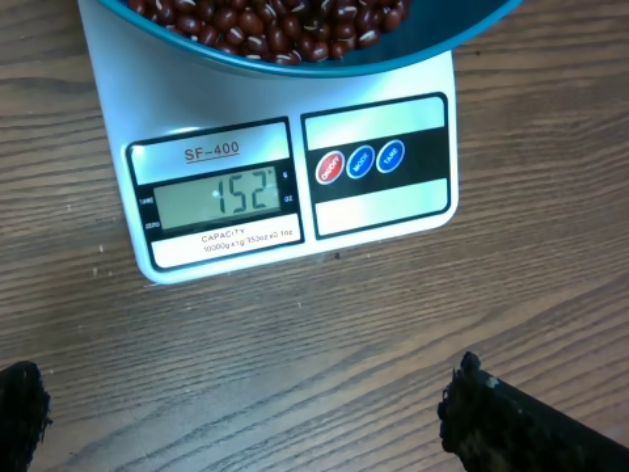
* **lateral move to align with the display located at (220, 197) (meters; count right as positive):** -0.014
* **lateral move to align with the scale located at (115, 105) (meters; positive means right):** -0.054
* **TCP to the display located at (220, 197) along tool axis (meters):** 0.100
* **jaw tips to the scale located at (115, 105) forward along the approach axis (meters):** 0.102
* **required vertical gripper shift to the display located at (220, 197), wrist frame (meters; count up as positive):** 0.007
